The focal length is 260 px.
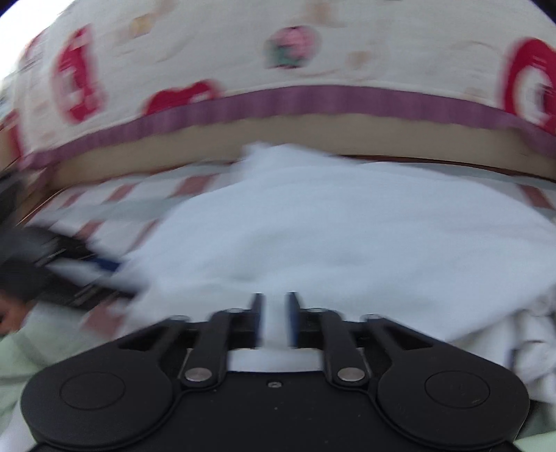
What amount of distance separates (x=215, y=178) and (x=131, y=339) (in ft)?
1.326

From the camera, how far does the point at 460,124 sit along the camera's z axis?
0.293 m

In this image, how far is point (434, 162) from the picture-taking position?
35.9cm

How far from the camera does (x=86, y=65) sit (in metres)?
0.355

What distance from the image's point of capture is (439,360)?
0.056 m

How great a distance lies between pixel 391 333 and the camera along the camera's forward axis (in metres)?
0.077

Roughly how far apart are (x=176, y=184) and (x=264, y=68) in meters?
0.265

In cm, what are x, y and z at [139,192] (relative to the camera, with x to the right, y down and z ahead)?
(-27.3, -10.6, 48.1)

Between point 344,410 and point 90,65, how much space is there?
0.662m

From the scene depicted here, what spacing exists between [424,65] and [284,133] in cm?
25.4

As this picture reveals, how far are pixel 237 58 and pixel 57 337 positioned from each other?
1.558 ft

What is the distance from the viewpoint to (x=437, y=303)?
13.6 centimetres

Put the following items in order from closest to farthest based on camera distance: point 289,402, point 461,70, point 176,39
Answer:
point 289,402
point 461,70
point 176,39

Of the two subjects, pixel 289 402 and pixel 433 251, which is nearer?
pixel 289 402

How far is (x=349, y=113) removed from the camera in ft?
1.131

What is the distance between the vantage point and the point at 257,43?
0.988 feet

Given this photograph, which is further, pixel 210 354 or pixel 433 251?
pixel 433 251

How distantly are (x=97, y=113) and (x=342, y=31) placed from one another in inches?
20.71

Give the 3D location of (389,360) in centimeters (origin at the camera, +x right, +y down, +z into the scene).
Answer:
(3.2, 3.2, 6.1)

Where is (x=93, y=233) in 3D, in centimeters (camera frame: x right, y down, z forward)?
(-34.8, -2.1, 42.0)

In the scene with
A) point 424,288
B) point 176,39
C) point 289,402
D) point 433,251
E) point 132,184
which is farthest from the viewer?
point 132,184

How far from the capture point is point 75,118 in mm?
456
